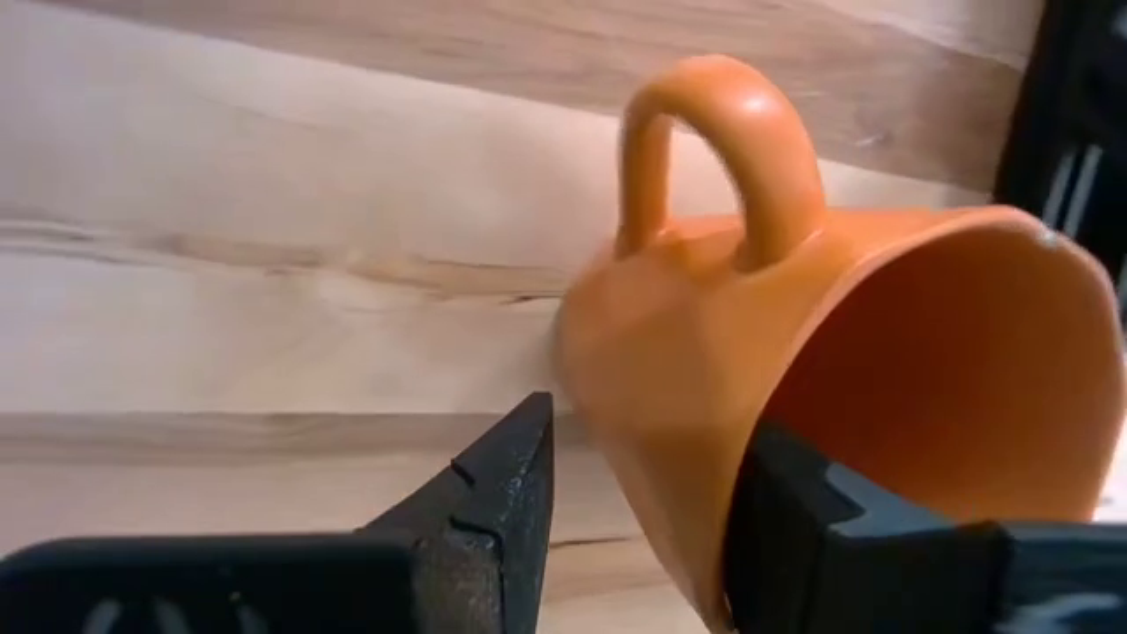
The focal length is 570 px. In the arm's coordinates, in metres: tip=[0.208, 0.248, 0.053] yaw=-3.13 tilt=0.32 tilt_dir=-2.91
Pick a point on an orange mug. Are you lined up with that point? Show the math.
Orange mug: pixel (777, 307)
Where the gripper would land: (629, 415)
Offset right in the image ≈ 0.008 m
Offset up in the image ≈ 0.028 m
Image right, in the arm's axes = (cos(yaw), sin(yaw)) = (cos(-3.13), sin(-3.13)) = (-1.000, -0.012)
Image up, in the arm's axes = (-sin(yaw), cos(yaw)) = (0.012, -1.000)
Move = offset right * image right + offset up * image up = 0.008 * (-1.000, -0.012) + 0.028 * (0.012, -1.000) = (-0.008, -0.028) m
New position = tip + move = (0.208, 0.248) + (-0.008, -0.028) = (0.200, 0.220) m
Length of the move = sqrt((-0.008)^2 + (-0.028)^2) = 0.029 m
Lined up (within 0.02 m)? 0.029 >= 0.02, so no
